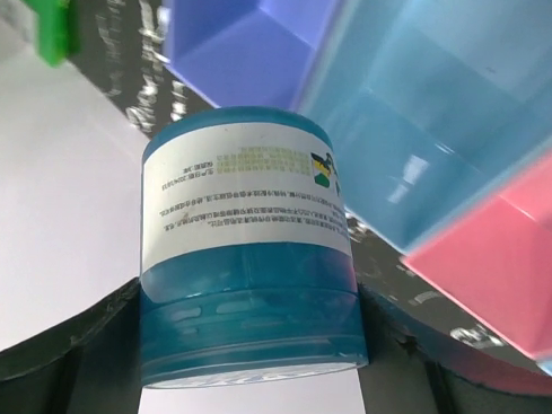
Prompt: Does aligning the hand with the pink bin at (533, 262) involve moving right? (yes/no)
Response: Yes

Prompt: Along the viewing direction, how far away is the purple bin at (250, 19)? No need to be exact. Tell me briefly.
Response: The camera is 23 centimetres from the purple bin at (250, 19).

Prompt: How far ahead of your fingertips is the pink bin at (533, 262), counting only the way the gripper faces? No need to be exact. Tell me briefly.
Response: Still 5 centimetres.

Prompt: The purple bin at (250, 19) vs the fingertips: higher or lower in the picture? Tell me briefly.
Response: In the picture, the purple bin at (250, 19) appears higher than the fingertips.

